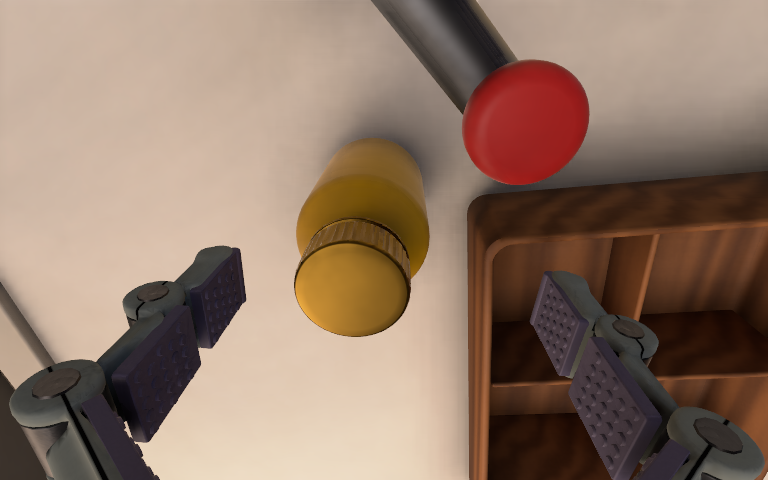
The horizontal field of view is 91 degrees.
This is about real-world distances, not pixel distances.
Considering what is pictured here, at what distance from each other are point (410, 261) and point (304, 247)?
0.039m

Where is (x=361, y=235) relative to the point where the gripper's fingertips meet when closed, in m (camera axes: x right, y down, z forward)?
(-0.009, -0.017, -0.028)

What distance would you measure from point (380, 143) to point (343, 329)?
3.72 inches

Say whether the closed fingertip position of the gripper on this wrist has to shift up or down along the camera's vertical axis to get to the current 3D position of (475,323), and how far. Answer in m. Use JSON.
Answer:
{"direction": "down", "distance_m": 0.029}

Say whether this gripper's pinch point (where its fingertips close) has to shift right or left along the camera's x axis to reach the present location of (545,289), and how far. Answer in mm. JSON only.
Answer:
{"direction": "right", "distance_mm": 54}

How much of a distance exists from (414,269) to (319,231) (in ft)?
0.135

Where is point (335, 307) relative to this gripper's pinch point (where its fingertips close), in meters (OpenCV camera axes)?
(-0.017, 0.005, -0.020)

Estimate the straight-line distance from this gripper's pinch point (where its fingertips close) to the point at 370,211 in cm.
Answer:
2.8

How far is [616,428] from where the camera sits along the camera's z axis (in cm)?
8.9

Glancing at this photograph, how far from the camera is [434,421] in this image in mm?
289

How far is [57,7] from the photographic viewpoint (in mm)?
173

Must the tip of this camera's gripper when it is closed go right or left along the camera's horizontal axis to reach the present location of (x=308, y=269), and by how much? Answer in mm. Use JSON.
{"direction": "left", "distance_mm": 24}

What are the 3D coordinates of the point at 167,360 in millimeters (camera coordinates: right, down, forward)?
(-54, 30, 94)

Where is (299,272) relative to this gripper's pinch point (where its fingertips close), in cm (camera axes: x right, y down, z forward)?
(-2.7, -0.6, -2.6)

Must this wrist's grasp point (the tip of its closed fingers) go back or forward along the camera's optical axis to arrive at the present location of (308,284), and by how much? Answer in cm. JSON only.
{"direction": "back", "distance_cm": 2.4}

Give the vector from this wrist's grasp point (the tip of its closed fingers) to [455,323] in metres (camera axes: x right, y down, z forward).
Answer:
(0.044, 0.038, 0.106)

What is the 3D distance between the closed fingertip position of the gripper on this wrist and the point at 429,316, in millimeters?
113

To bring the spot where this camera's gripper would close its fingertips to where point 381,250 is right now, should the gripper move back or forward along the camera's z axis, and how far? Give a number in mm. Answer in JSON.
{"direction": "back", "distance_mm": 30}

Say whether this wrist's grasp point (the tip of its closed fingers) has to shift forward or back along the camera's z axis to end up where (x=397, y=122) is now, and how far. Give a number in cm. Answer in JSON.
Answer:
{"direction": "forward", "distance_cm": 5.0}

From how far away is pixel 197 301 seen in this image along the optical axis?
0.111 m
